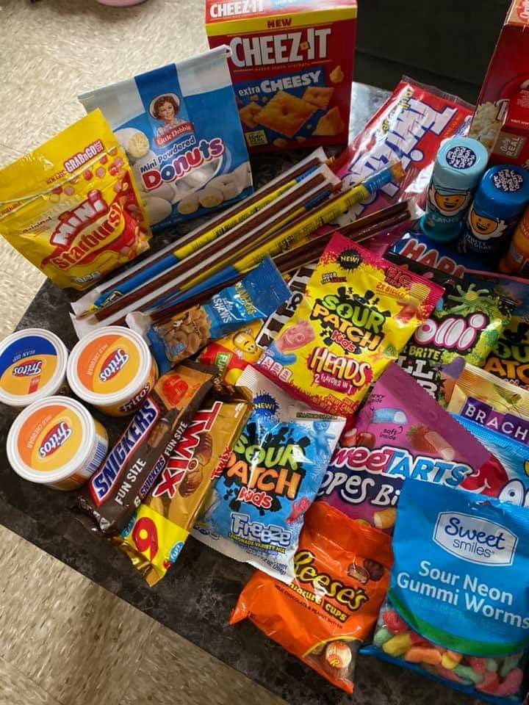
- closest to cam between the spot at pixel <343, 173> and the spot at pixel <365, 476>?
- The spot at pixel <365, 476>.
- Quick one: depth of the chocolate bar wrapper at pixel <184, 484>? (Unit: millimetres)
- Roughly 815 mm.
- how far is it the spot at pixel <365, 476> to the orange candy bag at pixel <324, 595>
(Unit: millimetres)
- Roughly 114 mm.
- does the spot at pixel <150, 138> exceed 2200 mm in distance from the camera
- Nope.
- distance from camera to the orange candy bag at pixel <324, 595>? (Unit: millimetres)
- Roughly 778 mm.
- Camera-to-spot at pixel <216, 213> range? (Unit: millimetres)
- Roughly 974 mm.
